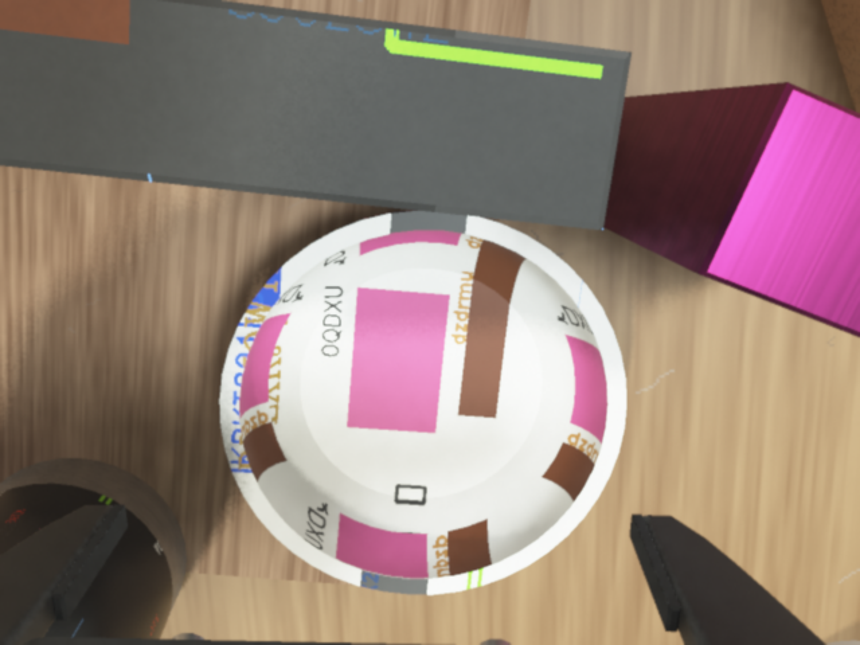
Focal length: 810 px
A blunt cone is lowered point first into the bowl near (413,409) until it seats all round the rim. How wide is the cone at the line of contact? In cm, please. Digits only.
8
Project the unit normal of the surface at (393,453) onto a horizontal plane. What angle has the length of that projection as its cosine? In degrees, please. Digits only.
90
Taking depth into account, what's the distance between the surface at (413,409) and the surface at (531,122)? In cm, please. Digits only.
13
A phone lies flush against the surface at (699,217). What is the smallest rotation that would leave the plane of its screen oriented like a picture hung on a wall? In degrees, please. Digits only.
0
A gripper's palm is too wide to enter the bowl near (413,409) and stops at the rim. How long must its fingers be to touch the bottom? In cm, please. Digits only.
2
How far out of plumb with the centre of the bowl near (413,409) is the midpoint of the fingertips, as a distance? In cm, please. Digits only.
1
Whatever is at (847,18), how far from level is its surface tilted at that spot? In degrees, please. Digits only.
90
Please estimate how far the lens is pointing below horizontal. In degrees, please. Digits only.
75
